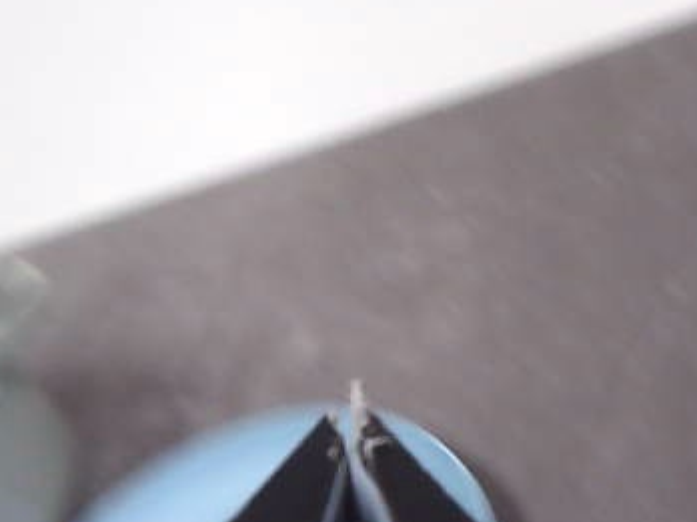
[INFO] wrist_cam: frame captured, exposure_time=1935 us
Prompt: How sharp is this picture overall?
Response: Blurry and low in detail

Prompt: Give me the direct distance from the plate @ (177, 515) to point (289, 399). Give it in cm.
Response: Roughly 9.6cm in a straight line.

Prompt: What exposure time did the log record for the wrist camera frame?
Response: The log recorded an exposure time of 1935 us.

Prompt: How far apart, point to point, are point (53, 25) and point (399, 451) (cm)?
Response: Roughly 75.5cm in a straight line.

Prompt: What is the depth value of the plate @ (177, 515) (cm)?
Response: Estimated at 40.4cm.

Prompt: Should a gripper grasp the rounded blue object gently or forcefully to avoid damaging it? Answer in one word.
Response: Gently

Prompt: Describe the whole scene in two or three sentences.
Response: A close-up view looks past dark gripper jaws at a light blue object with a rounded edge on a grey-brown surface. A blurry, pale greenish-grey object sits at the left edge. A bright white area fills the upper left, meeting the surface along a slanted line.

